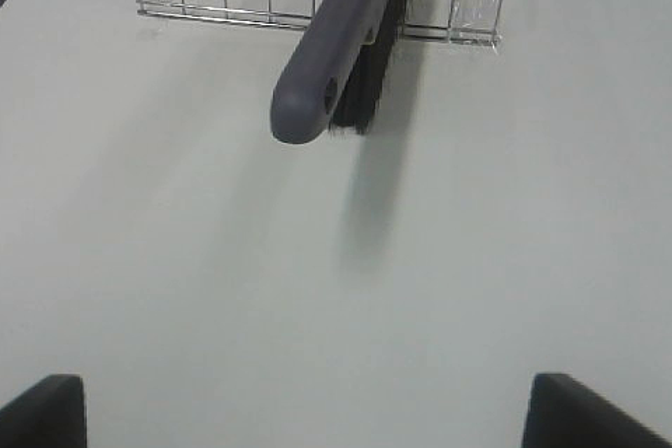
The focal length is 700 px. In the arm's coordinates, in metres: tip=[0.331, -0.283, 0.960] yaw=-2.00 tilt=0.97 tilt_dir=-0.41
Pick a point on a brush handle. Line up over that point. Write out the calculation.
Brush handle: at (346, 21)
Where the gripper would land: below the picture
Gap right in the picture ≈ 0.024 m
Gap up in the picture ≈ 0.266 m
Picture right, in the arm's axes = (cos(yaw), sin(yaw)) = (cos(-2.00), sin(-2.00)) = (-0.416, -0.909)
Picture up, in the arm's axes = (-sin(yaw), cos(yaw)) = (0.909, -0.416)
Move = gap right × picture right + gap up × picture up = 0.024 × (-0.416, -0.909) + 0.266 × (0.909, -0.416) = (0.232, -0.132) m
Goal = tip + move = (0.331, -0.283) + (0.232, -0.132) = (0.563, -0.415) m
Distance to move = √(0.232² + (-0.132)²) = 0.267 m
Lined up before moving (within 0.02 m)? 0.267 ≥ 0.02, so no
